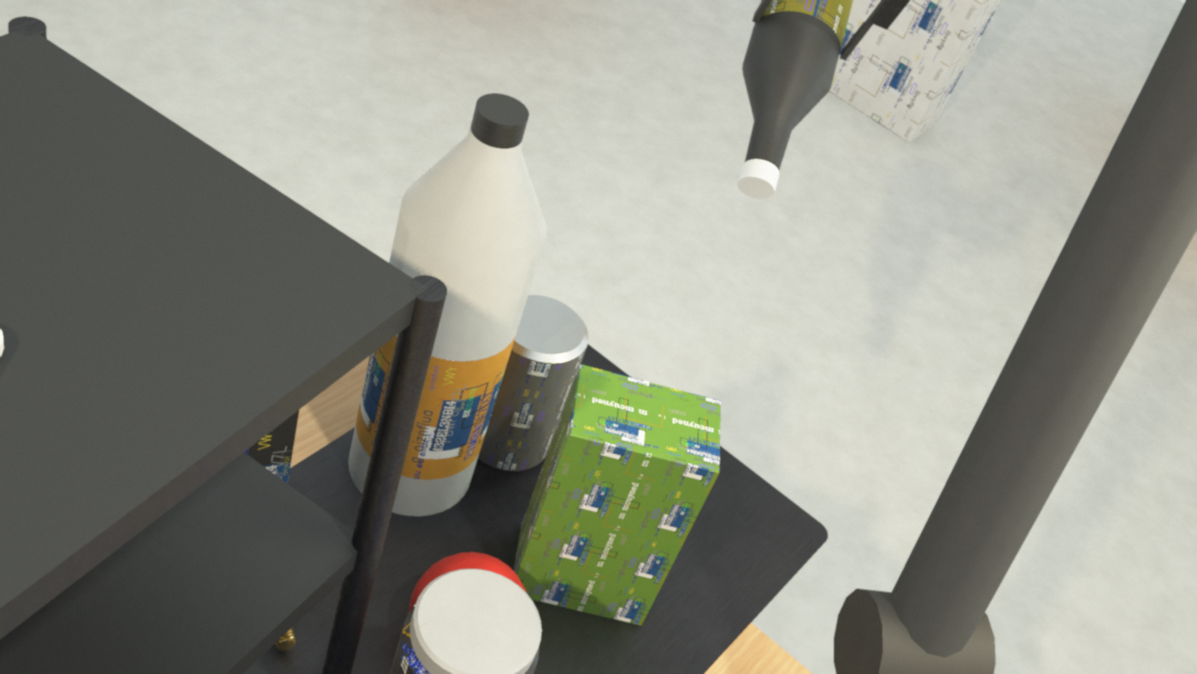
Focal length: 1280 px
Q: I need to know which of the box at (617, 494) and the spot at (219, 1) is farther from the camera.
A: the spot at (219, 1)
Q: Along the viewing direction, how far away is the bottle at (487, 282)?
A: about 74.3 cm
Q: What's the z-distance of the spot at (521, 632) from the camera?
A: about 66.7 cm
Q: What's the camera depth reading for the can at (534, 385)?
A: about 87.2 cm
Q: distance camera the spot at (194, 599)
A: about 58.5 cm
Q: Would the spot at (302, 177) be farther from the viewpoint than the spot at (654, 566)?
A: yes
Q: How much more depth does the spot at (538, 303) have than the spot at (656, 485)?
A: about 11.8 cm
